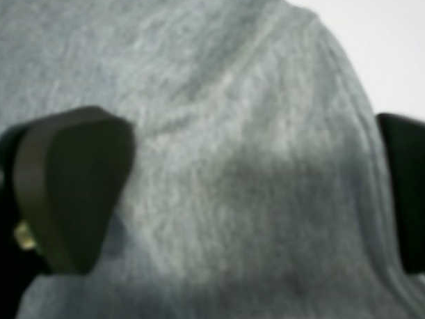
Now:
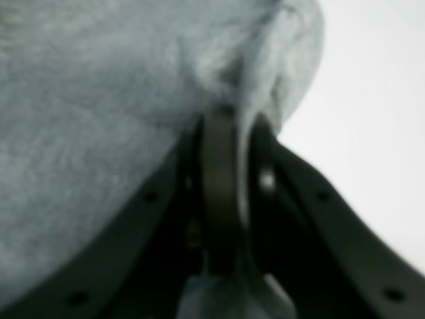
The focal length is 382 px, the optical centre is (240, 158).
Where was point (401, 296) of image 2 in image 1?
on the gripper
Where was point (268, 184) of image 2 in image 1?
moved
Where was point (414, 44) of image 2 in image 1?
out of view
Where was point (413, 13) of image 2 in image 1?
out of view
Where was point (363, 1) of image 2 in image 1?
out of view
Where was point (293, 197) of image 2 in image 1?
on the gripper
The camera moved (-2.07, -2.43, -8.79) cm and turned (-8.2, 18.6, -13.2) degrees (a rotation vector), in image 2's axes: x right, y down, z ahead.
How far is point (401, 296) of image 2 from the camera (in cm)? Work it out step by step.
In image 1: it moves with the camera, so can't triangulate
Depth by eye ≈ 5.9 cm
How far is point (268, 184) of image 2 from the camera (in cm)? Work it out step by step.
In image 1: it moved, so can't triangulate
Depth by eye ≈ 9.3 cm
